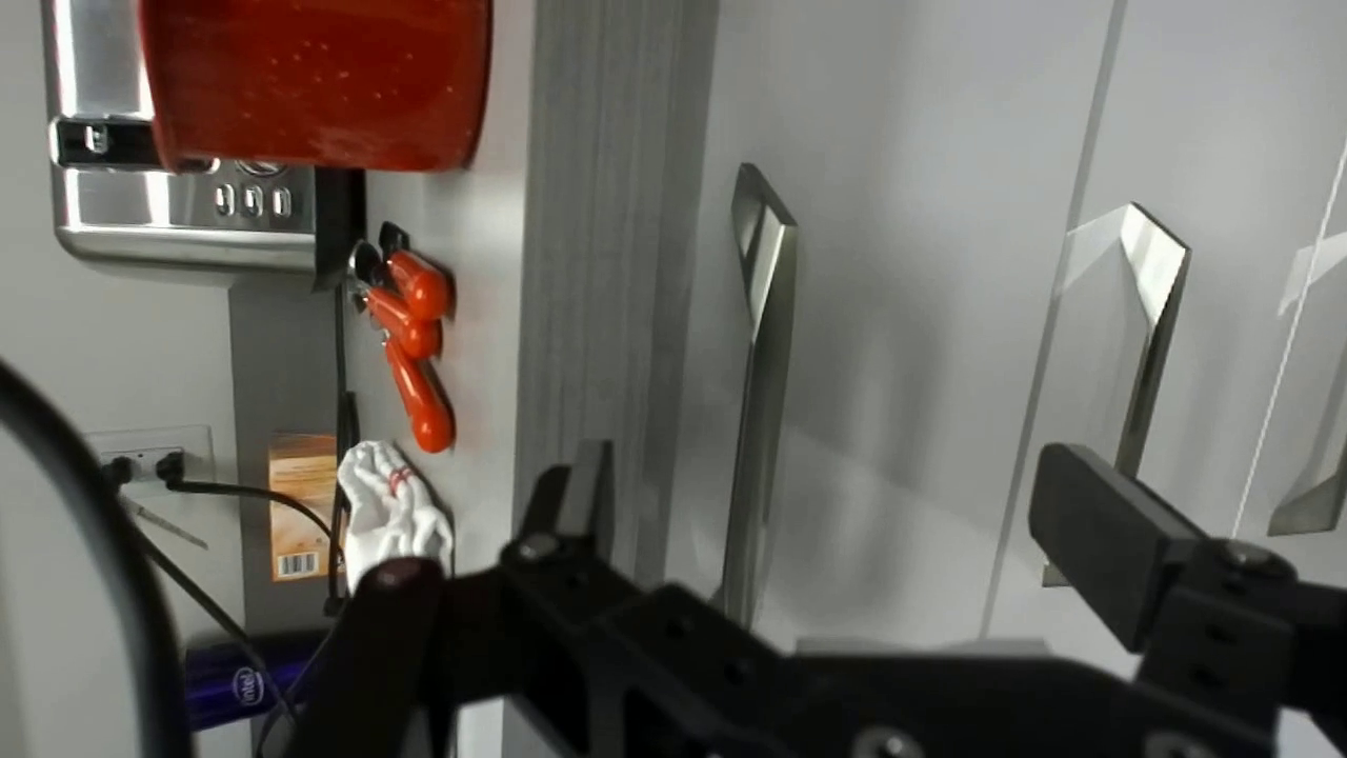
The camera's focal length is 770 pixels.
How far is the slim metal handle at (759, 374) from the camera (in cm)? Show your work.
Physical span: about 14.4 cm
Edge pixels: (752, 618), (765, 179)
Span in pixels = sqrt((765 - 752)^2 + (618 - 179)^2) = 439 px
Depth = focal length * physical span / span in pixels = 770 * 14.4 / 439 = 25.3 cm
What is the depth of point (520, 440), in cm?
20.4
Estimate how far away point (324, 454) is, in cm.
78.5
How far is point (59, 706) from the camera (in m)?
0.770
